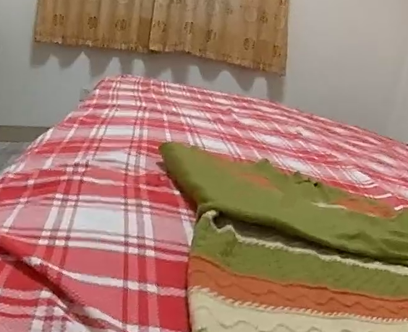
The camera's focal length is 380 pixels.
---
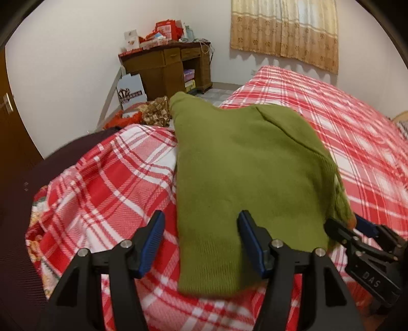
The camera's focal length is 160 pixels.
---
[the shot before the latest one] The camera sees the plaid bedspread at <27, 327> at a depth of 199 millimetres.
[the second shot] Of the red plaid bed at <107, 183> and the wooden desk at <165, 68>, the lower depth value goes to the red plaid bed.
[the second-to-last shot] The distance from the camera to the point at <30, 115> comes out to 2259 millimetres.
